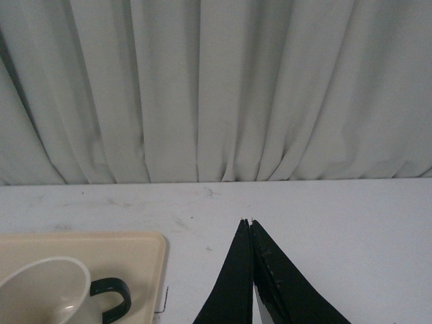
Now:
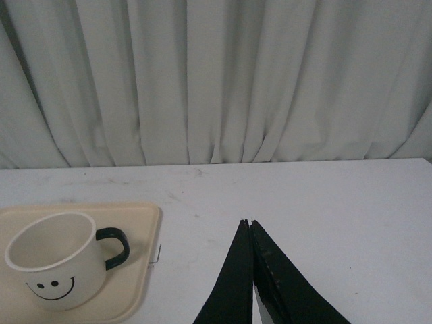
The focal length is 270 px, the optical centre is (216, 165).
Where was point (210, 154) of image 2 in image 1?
[223, 171]
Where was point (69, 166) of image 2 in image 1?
[65, 183]
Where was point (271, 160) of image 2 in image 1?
[289, 179]
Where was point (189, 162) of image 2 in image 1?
[198, 180]
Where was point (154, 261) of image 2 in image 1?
[161, 310]
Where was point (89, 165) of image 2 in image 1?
[87, 181]
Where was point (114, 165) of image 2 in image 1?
[115, 182]
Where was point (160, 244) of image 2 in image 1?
[168, 286]
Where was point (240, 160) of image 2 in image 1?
[255, 178]
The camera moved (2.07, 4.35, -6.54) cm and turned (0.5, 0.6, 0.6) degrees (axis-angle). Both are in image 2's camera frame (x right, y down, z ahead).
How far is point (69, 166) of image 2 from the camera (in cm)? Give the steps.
In image 1: (65, 183)
Lens distortion: small
Without the rotation = (65, 183) rotated by (-0.5, -0.6, -0.6) degrees = (61, 187)
Parallax in y = 187 − 166 = 21 px
Pixels from centre = 187 − 165 = 22 px
Depth = (focal length × move down − pixels from centre × move ahead) / parallax = (270 × 4.35 − 22 × (-6.54)) / 21 = (1174.5 − (-143.88)) / 21 = 1318.38 / 21 = 62.8 cm
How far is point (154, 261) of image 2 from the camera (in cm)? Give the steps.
In image 1: (161, 310)
Lens distortion: small
Without the rotation = (161, 310) rotated by (-0.5, -0.6, -0.6) degrees = (159, 314)
Parallax in y = 314 − 261 = 53 px
Pixels from centre = 314 − 165 = 149 px
Depth = (focal length × move down − pixels from centre × move ahead) / parallax = (270 × 4.35 − 149 × (-6.54)) / 53 = (1174.5 − (-974.46)) / 53 = 2148.96 / 53 = 40.5 cm
